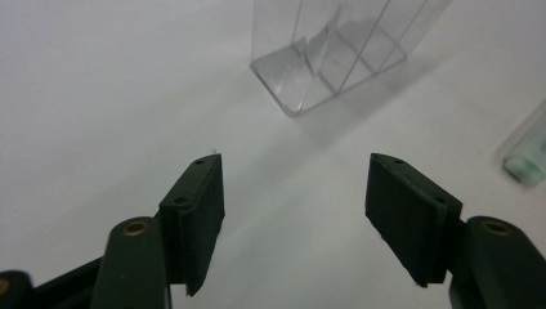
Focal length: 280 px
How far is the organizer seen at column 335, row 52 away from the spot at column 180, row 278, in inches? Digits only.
5.3
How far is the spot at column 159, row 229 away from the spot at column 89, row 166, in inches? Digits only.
5.1
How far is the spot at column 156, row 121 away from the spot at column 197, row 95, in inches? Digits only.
1.3
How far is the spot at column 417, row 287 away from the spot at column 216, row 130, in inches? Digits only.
6.0
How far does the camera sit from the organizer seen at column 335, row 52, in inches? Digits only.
6.0
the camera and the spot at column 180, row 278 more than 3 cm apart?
Yep.
